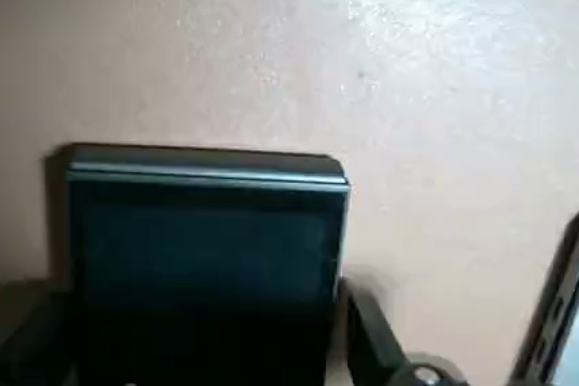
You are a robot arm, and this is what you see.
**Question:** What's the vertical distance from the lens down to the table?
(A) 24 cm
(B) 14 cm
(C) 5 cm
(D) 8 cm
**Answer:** B

